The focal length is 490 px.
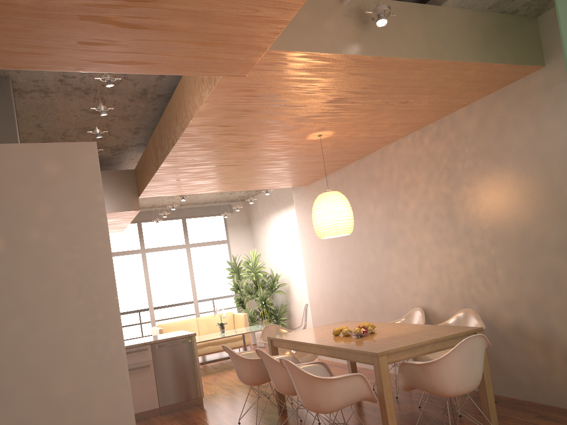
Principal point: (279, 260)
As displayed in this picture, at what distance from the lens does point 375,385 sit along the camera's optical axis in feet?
18.3

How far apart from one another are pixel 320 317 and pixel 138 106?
170 inches

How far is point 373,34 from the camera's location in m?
3.22

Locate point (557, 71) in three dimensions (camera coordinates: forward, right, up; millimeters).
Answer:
(3806, 2161, 1471)

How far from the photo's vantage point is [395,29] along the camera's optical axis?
3.30 m

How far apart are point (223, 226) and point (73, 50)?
957cm

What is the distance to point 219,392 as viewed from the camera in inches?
263

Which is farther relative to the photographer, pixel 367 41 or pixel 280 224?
pixel 280 224

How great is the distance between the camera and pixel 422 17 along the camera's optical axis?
3408 millimetres

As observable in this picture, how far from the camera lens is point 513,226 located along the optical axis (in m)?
4.34

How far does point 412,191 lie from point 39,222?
4.14 meters

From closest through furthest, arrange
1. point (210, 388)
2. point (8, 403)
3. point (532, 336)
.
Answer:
point (8, 403) → point (532, 336) → point (210, 388)

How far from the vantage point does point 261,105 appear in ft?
12.5

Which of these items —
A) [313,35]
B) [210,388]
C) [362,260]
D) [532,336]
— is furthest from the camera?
[210,388]

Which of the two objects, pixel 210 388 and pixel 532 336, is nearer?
pixel 532 336

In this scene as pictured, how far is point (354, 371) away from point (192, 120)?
3361mm

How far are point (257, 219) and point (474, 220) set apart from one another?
7319mm

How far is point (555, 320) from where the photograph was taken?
4083 mm

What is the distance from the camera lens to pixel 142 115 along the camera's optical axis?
17.5ft

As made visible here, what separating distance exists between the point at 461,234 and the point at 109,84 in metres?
3.50

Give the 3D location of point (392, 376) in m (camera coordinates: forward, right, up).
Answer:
(6.10, 1.40, -1.46)

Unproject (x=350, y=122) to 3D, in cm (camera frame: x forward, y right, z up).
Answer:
(463, 67, 130)
